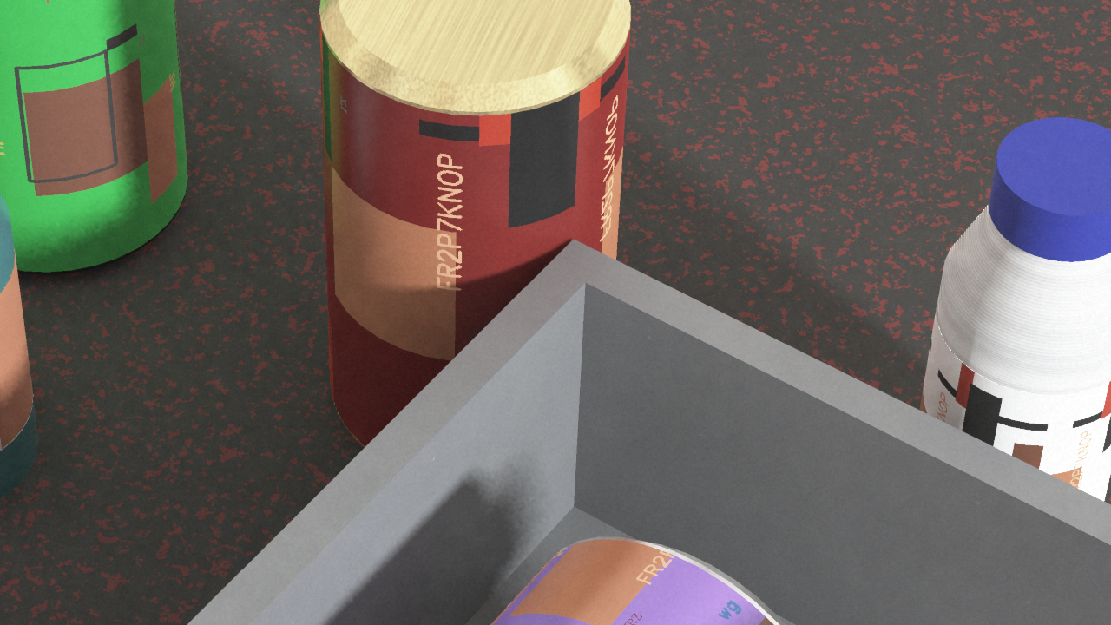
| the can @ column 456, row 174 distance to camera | 0.656 m |
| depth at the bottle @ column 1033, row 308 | 0.652 m |
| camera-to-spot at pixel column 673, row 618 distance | 0.603 m |
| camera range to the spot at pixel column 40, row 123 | 0.733 m |
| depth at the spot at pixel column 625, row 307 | 0.667 m |
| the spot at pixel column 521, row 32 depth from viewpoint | 0.655 m |
